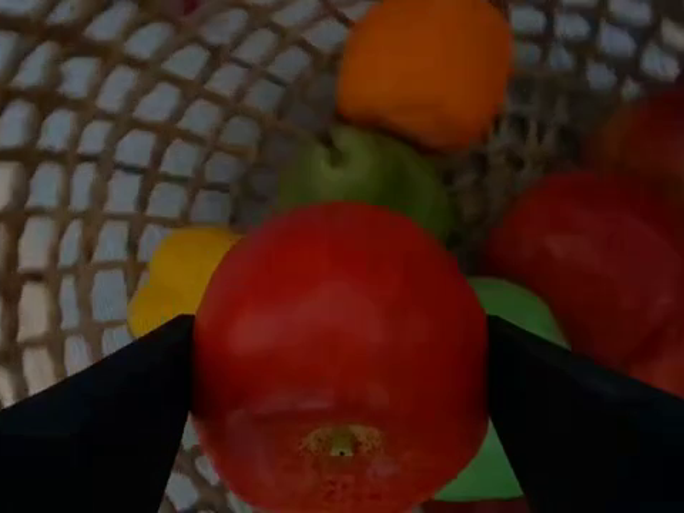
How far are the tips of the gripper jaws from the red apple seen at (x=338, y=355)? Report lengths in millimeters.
15 mm
